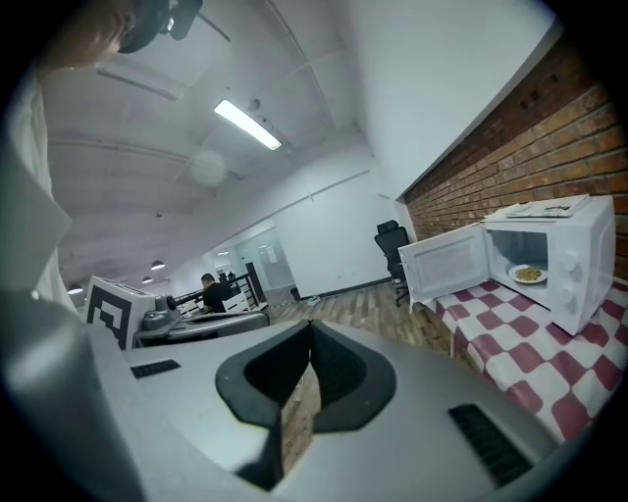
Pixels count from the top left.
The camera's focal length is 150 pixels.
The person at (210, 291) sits 183.7 cm from the camera.
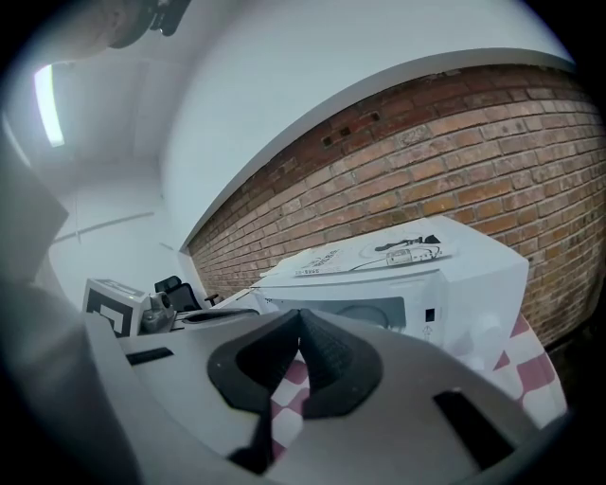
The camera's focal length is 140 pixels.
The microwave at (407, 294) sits 14.4 cm from the camera.
